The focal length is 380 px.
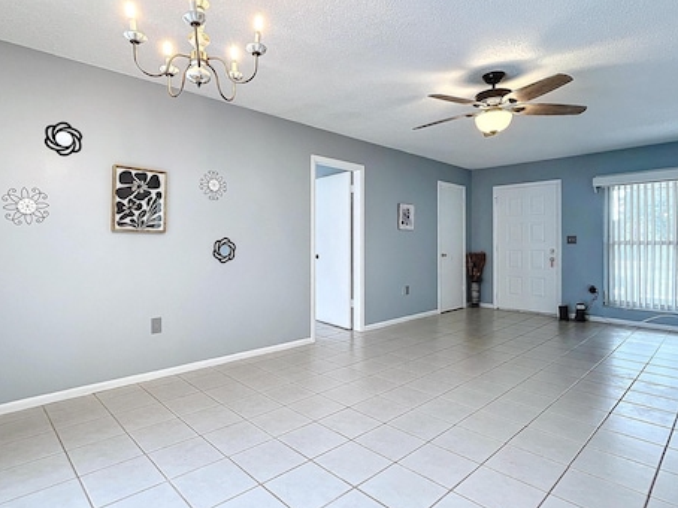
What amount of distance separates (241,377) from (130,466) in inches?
53.6

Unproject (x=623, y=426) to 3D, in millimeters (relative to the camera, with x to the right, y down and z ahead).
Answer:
(1821, 1101, 2557)

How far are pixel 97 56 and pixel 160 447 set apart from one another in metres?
2.76

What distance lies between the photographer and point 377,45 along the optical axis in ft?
8.47

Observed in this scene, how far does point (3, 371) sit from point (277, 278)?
92.1 inches

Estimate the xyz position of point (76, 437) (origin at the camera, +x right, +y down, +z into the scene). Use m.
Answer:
(-1.61, 1.11, 2.31)

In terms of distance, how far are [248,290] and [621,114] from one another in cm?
430

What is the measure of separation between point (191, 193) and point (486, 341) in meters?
3.71

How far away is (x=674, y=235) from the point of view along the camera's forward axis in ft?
17.0

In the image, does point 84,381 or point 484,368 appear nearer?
point 84,381

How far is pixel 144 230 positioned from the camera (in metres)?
3.17

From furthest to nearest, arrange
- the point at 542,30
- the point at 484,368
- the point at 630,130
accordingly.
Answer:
the point at 630,130 → the point at 484,368 → the point at 542,30

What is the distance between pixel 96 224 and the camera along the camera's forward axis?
115 inches

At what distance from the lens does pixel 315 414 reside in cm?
265

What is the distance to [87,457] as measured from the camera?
6.86ft

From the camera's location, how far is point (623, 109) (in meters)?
3.88

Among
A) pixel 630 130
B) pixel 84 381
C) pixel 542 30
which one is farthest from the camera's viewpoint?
pixel 630 130

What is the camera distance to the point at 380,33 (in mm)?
2432

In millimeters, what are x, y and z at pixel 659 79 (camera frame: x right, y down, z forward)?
(2633, -1443, 3170)

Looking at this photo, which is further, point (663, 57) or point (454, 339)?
point (454, 339)

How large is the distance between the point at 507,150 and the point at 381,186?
191 centimetres

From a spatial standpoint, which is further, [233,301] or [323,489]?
[233,301]

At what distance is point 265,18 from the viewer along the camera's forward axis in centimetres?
223
